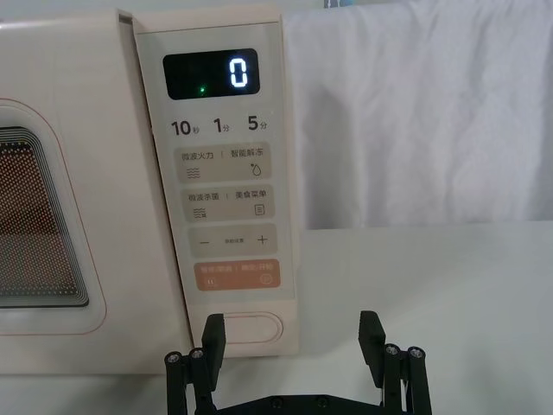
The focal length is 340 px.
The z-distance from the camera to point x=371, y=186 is 55.6 cm.
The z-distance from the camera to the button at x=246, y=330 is 25.3 cm.
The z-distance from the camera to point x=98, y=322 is 25.4 cm.
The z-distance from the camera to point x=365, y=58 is 49.1 cm.
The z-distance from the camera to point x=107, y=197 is 21.7 cm.
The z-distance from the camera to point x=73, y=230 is 22.6 cm.
